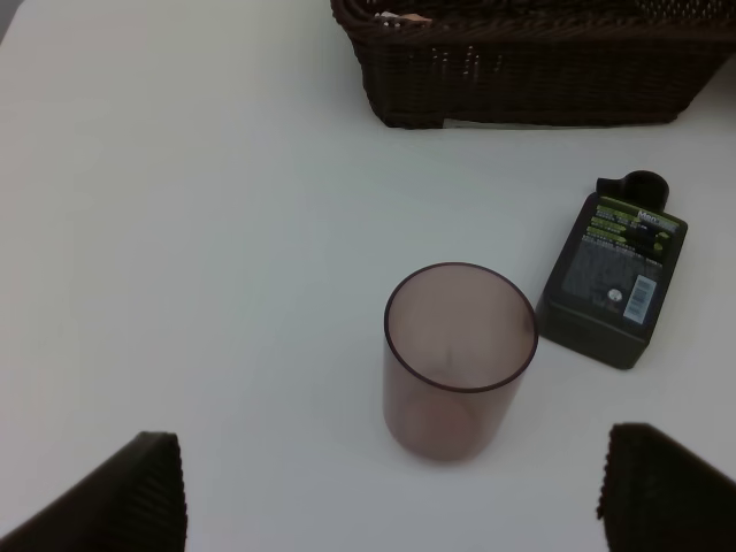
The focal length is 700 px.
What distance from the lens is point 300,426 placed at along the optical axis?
0.372 meters

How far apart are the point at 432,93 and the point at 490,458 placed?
0.809 feet

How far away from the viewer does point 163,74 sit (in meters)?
0.546

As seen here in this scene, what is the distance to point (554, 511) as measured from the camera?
0.348 m

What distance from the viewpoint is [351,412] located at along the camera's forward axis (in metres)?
0.378

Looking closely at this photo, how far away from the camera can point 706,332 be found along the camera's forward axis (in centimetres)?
41.2

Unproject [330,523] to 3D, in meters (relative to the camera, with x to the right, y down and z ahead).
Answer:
(-0.021, 0.119, 0.342)

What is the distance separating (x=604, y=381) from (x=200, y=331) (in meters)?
0.231

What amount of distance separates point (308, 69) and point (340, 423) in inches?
11.96

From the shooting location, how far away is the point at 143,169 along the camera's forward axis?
1.588ft

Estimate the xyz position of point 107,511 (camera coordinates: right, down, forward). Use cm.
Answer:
(-3.5, 3.0, 9.2)

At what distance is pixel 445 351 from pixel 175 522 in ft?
0.844

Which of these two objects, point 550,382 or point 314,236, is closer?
point 550,382

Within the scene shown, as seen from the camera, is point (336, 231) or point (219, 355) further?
point (336, 231)

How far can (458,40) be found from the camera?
42.5 cm

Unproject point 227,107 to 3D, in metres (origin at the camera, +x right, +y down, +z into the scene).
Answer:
(-0.110, -0.128, 0.524)

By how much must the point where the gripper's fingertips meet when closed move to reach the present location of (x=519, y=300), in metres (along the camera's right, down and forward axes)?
(0.061, -0.020, 0.187)

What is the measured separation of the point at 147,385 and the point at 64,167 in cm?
18.9

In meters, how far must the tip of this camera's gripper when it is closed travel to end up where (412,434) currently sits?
0.224

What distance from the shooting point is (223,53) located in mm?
563

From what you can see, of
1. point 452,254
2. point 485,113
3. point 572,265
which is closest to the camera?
point 572,265

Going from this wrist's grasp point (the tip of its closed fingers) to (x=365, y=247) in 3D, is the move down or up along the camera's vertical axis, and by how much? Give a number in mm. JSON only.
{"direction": "up", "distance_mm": 50}

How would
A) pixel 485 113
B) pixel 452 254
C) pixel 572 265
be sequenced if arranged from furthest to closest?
1. pixel 485 113
2. pixel 452 254
3. pixel 572 265

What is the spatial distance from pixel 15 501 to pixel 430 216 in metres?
0.287

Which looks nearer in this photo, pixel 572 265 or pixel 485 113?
pixel 572 265

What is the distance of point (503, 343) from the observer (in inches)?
12.86

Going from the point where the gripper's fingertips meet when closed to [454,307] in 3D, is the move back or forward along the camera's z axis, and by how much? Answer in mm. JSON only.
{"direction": "forward", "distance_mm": 214}
